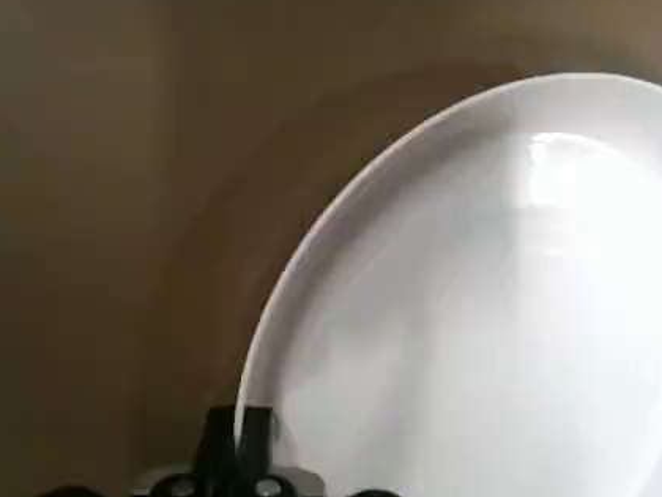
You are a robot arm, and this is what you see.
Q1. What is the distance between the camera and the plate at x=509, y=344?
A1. 17.5 cm, roughly.

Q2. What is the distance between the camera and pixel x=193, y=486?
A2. 10.9 cm, roughly.

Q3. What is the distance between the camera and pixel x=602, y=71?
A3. 18.2 cm, roughly.

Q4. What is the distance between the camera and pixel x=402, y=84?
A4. 16.1 cm, roughly.

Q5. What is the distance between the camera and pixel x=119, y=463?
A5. 15.5 cm, roughly.

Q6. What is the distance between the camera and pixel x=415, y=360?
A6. 16.4 cm, roughly.

